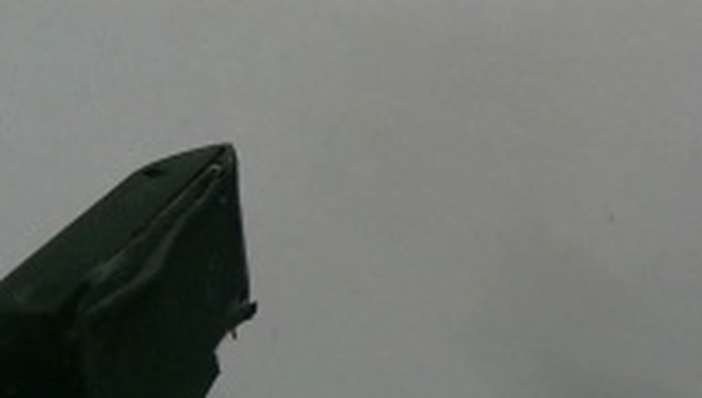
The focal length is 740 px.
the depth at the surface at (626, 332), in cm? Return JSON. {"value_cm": 14.4}
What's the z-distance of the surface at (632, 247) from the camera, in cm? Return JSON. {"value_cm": 15.1}
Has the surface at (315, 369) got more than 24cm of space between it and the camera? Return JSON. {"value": false}
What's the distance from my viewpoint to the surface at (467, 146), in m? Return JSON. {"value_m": 0.170}
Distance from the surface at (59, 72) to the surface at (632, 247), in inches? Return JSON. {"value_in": 5.7}
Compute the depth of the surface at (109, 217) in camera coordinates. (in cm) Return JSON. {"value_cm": 8.1}
